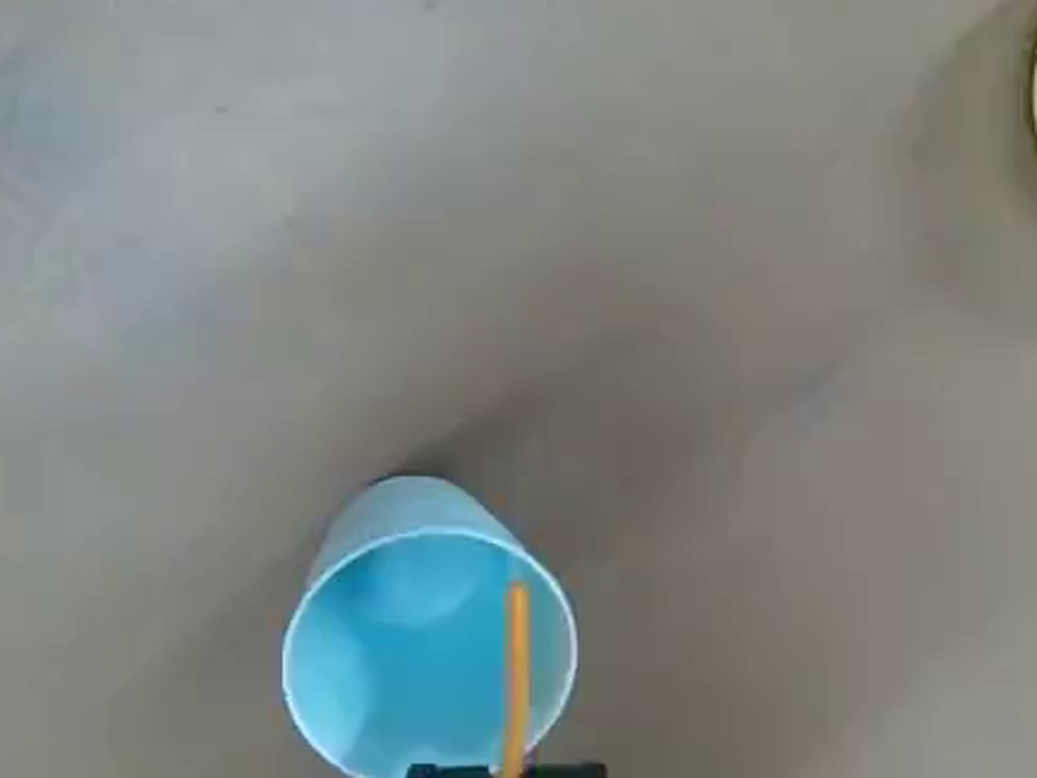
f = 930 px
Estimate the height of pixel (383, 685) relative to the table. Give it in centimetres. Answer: 3.6cm
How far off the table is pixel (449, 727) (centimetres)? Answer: 5.8cm
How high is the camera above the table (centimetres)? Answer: 29.8cm
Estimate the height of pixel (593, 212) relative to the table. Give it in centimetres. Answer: 0.0cm
